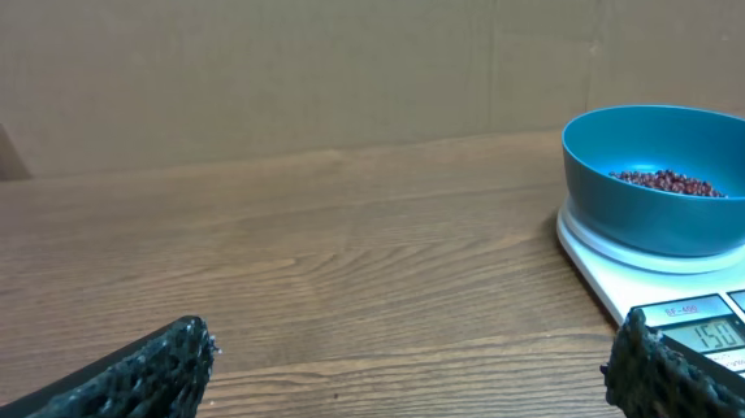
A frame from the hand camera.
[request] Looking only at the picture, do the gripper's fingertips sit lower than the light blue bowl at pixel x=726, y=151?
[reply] Yes.
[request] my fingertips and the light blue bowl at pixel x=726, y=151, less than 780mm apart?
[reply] Yes.
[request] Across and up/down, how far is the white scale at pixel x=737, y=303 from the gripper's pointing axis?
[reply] To line the gripper up with the white scale at pixel x=737, y=303 in its own frame, it should move 221mm to the right and 123mm down.
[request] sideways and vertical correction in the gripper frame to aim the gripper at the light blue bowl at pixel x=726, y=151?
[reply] The sideways and vertical offset from the gripper's axis to the light blue bowl at pixel x=726, y=151 is 269mm to the right and 56mm down.
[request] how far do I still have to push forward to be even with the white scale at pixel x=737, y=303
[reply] To be level with the white scale, the gripper must still advance 155mm.
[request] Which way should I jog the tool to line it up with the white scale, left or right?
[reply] Aligning the TCP with the white scale requires a shift to the right.
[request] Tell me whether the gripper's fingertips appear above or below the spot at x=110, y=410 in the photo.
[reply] In the photo, the gripper's fingertips are above the spot at x=110, y=410.
